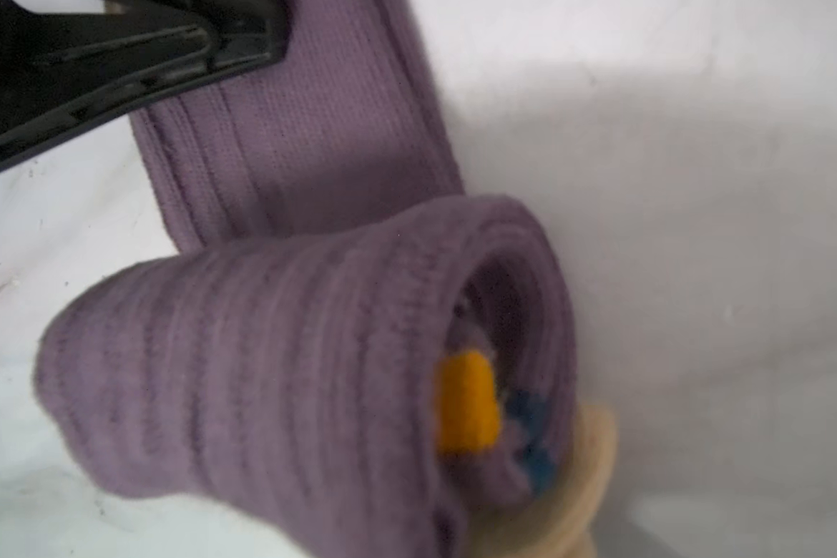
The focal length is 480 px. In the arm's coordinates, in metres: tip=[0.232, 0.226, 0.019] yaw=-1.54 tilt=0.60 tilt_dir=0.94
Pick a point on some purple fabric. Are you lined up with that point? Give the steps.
Purple fabric: pixel (193, 344)
Going straight down, the gripper lands at: (501, 479)
Error right in the picture ≈ -0.026 m
Error up in the picture ≈ 0.038 m
Picture right, in the arm's axes = (cos(yaw), sin(yaw)) = (cos(-1.54), sin(-1.54)) = (0.031, -1.000)
Picture up, in the arm's axes = (-sin(yaw), cos(yaw)) = (1.000, 0.031)
Move = error right × picture right + error up × picture up = -0.026 × (0.031, -1.000) + 0.038 × (1.000, 0.031) = (0.037, 0.027) m
Target = tip + move = (0.232, 0.226) + (0.037, 0.027) = (0.269, 0.253) m
Length of the move = √(0.037² + 0.027²) = 0.046 m
Lined up (within 0.02 m)? 0.046 ≥ 0.02, so no
